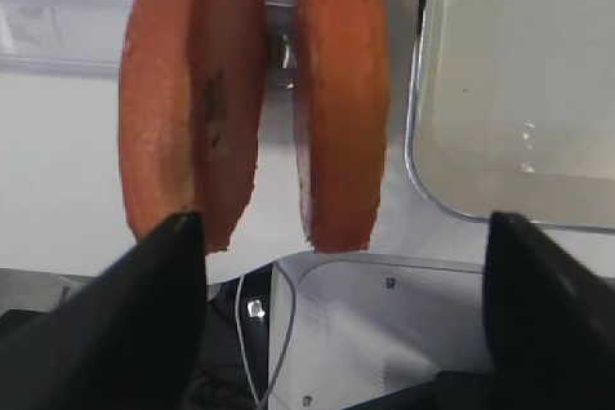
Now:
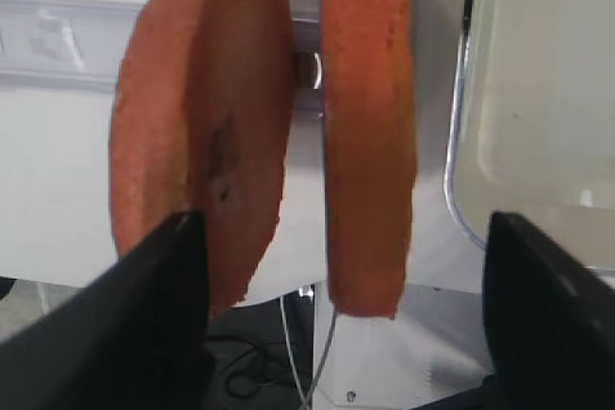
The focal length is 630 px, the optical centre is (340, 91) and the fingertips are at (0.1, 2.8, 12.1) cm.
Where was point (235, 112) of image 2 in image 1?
[224, 69]
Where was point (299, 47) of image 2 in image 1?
[271, 28]
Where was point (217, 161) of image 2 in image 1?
[211, 108]
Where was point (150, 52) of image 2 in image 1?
[155, 6]
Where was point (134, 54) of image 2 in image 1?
[141, 8]
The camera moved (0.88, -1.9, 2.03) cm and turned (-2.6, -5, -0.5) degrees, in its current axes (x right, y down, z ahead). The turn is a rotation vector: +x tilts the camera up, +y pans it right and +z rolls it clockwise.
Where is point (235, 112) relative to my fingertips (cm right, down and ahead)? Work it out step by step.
Same point in image 1: (224, 69)
Lens distortion: small
Corrected for the turn = (224, 69) rotated by (2.6, 5, 0.5) degrees = (280, 40)
Disparity in y = 40 - 112 = -72 px
Pixels from centre = 40 - 91 = -51 px
Depth = (focal length × move down - pixels from centre × move ahead) / disparity = (630 × (-1.9) - (-51) × 2.03) / (-72) = (-1197 - (-103.53)) / (-72) = -1093.47 / (-72) = 15.2 cm
Right of the camera = (x - centre x) × depth / focal length = (235 - 340) × 15.2 / 630 = -2.5 cm
Down from the camera = (y - centre y) × depth / focal length = (112 - 91) × 15.2 / 630 = 0.5 cm
From the fingertips = (right, down, depth) - fingertips = (-2.5, 0.5, 15.2) - (0.1, 2.8, 12.1) = (-2.6, -2.3, 3.1) cm
Between the fingers? no
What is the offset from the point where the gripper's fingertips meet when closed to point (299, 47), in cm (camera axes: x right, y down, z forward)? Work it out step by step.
Same point in image 1: (271, 28)
Lens distortion: small
Corrected for the turn = (271, 28) rotated by (2.6, 5, 0.5) degrees = (327, -1)
Disparity in y = -1 - 47 = -48 px
Pixels from centre = -1 - 91 = -92 px
Depth = (focal length × move down - pixels from centre × move ahead) / disparity = (630 × (-1.9) - (-92) × 2.03) / (-48) = (-1197 - (-186.76)) / (-48) = -1010.24 / (-48) = 21.0 cm
Right of the camera = (x - centre x) × depth / focal length = (299 - 340) × 21.0 / 630 = -1.4 cm
Down from the camera = (y - centre y) × depth / focal length = (47 - 91) × 21.0 / 630 = -1.5 cm
From the fingertips = (right, down, depth) - fingertips = (-1.4, -1.5, 21.0) - (0.1, 2.8, 12.1) = (-1.5, -4.3, 8.9) cm
Between the fingers? no
